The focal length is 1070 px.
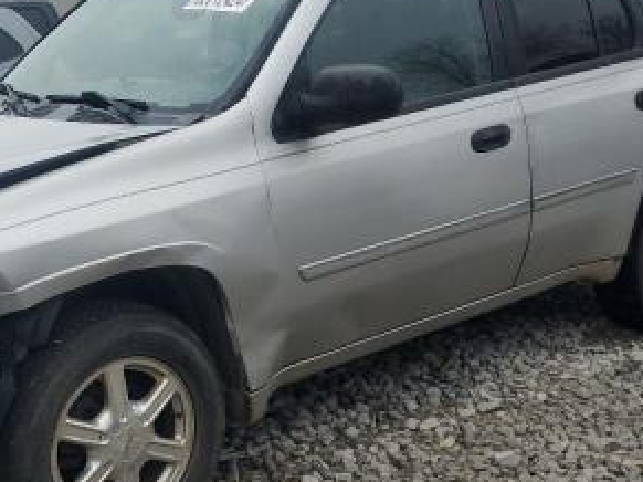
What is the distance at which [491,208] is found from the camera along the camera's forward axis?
4074mm

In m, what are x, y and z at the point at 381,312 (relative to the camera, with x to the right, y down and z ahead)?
(0.21, 0.25, 3.83)

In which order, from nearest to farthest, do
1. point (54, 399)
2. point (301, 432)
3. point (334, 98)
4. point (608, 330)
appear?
point (54, 399), point (334, 98), point (301, 432), point (608, 330)

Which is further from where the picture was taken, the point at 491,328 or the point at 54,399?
the point at 491,328

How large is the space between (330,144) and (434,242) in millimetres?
583

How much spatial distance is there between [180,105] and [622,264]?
231cm

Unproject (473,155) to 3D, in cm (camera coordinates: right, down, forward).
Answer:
(55, -31, 399)

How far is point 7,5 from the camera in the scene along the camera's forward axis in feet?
25.6

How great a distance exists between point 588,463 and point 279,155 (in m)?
1.55

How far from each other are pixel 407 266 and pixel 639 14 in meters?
1.83

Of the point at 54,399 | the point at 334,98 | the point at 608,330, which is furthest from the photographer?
the point at 608,330

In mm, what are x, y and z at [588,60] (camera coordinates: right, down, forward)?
(1094, -741, 4545)

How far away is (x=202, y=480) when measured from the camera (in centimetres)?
331

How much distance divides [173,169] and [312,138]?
0.54 meters

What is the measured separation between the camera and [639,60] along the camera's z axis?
15.6 ft

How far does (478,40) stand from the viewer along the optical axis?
13.7 feet

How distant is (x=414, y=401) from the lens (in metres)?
4.37

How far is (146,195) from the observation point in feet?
10.2

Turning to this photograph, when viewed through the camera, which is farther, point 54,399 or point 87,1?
point 87,1

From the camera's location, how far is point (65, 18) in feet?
15.0

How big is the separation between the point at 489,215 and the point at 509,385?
84cm

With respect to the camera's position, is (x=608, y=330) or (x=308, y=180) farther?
(x=608, y=330)

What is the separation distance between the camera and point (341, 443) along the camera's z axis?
403 centimetres
